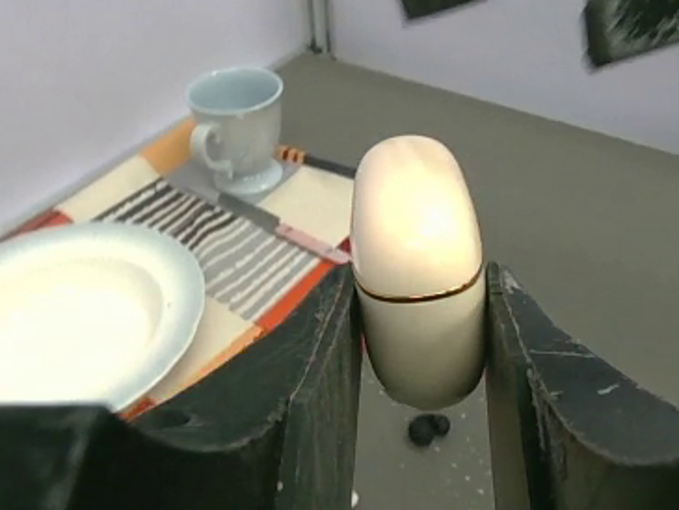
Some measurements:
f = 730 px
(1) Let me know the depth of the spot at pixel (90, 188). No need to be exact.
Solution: About 67 cm.
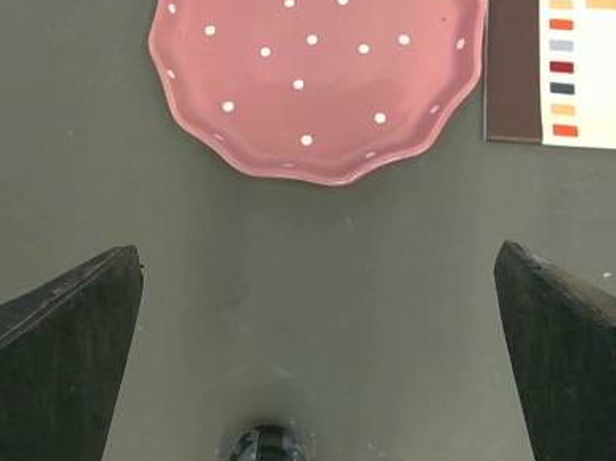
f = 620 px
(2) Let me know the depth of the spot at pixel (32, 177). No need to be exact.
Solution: About 37 cm.
